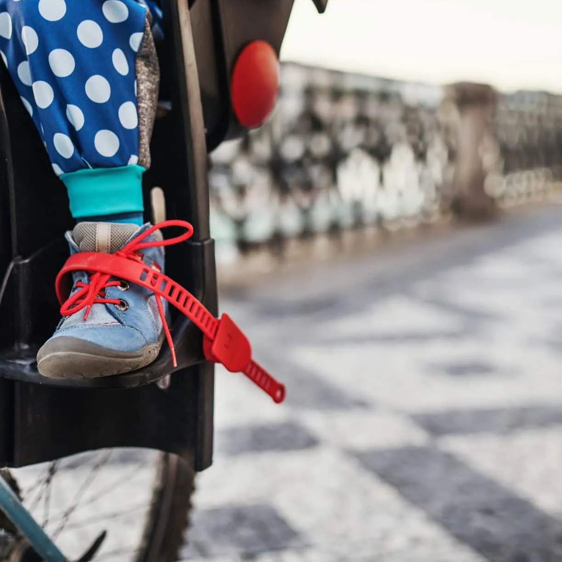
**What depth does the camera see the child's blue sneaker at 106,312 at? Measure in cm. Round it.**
97 cm

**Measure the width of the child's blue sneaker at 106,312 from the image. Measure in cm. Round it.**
7 cm

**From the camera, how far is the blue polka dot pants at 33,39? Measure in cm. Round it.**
97 cm

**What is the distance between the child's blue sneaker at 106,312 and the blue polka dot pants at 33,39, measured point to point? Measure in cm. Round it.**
20 cm

